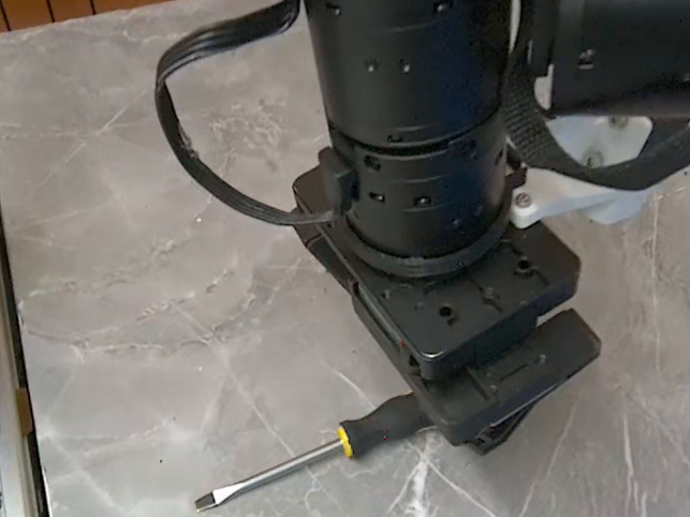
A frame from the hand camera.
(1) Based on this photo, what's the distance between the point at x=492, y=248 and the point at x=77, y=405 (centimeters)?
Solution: About 22.1 centimeters
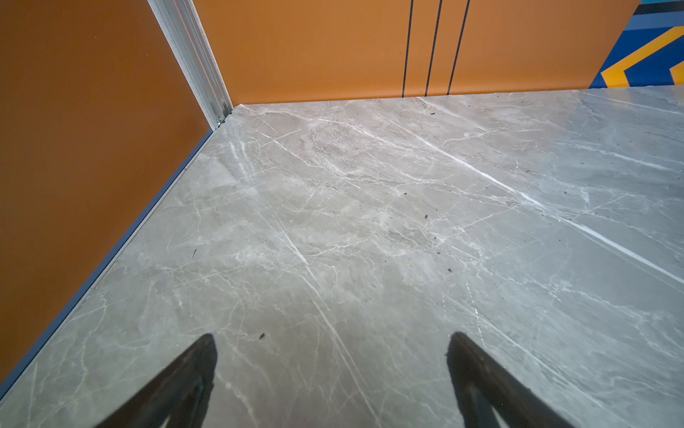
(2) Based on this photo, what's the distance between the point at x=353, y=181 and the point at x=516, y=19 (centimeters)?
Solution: About 31.6 centimeters
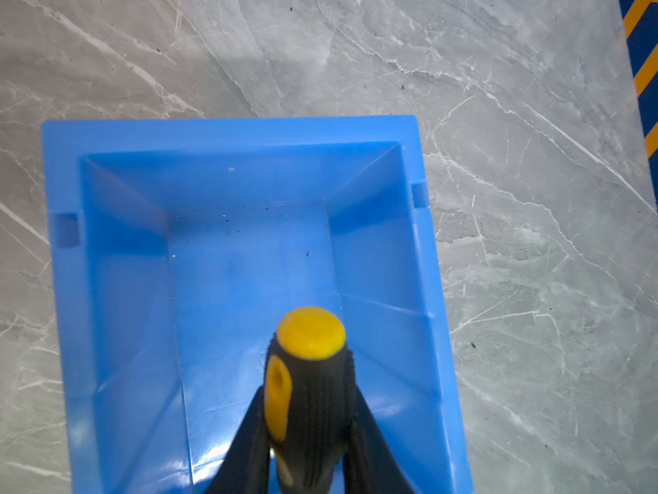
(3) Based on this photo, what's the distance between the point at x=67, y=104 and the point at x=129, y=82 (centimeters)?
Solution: About 4.4 centimeters
